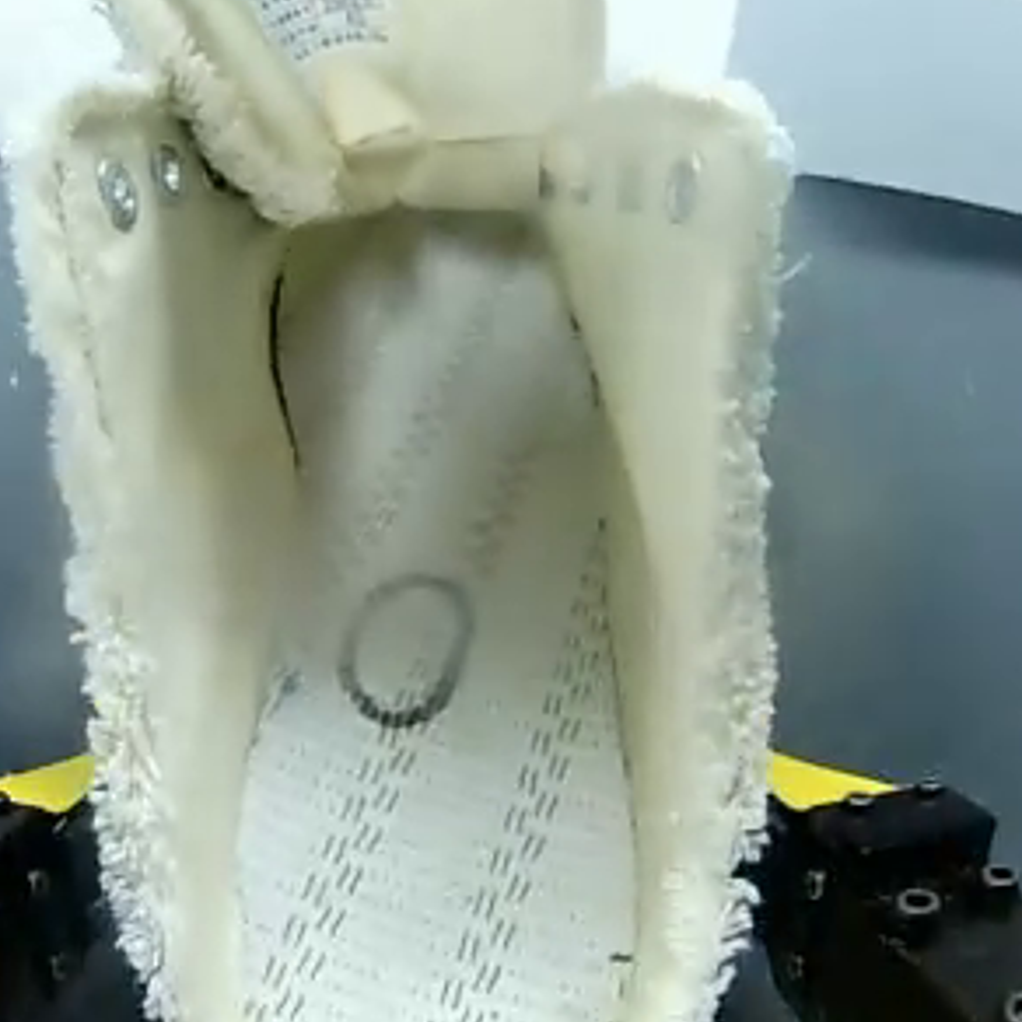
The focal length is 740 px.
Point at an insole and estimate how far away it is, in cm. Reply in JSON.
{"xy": [435, 862], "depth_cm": 10.3}
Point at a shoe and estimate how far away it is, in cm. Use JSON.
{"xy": [404, 302], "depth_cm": 21.1}
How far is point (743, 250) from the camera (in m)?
0.08
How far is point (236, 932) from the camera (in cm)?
9.2
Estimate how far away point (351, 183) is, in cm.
15.0
